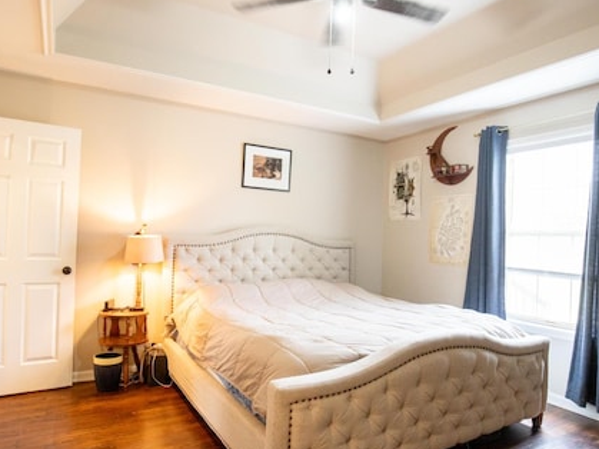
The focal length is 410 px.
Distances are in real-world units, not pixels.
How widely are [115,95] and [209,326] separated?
2.29 metres

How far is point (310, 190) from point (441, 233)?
149cm

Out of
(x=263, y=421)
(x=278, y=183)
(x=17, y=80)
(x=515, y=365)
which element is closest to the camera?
(x=263, y=421)

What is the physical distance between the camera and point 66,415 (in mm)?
2806

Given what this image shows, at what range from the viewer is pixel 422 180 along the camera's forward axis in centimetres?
472

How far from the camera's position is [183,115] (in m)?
3.99

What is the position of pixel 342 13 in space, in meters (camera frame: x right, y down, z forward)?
(0.28, -1.37, 2.74)

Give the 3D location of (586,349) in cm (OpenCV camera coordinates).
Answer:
(212, 93, 307)

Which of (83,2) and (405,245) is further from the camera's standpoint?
(405,245)

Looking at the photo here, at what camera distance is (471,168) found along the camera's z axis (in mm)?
4139

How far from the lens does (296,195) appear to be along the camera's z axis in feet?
15.2

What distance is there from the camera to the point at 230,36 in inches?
139

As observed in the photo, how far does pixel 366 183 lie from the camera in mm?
5145

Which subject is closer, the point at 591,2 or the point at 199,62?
the point at 591,2

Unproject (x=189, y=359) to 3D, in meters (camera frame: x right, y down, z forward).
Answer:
(-0.84, 1.03, 3.08)

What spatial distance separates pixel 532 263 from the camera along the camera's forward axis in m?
3.71

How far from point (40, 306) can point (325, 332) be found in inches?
92.9

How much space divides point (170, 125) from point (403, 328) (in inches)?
110

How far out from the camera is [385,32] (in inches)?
147

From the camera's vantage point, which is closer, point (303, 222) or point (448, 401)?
point (448, 401)

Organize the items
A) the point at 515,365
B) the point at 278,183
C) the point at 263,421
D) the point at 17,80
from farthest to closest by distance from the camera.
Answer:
1. the point at 278,183
2. the point at 17,80
3. the point at 515,365
4. the point at 263,421

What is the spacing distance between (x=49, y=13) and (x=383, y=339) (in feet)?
8.96

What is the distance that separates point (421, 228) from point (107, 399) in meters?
3.52
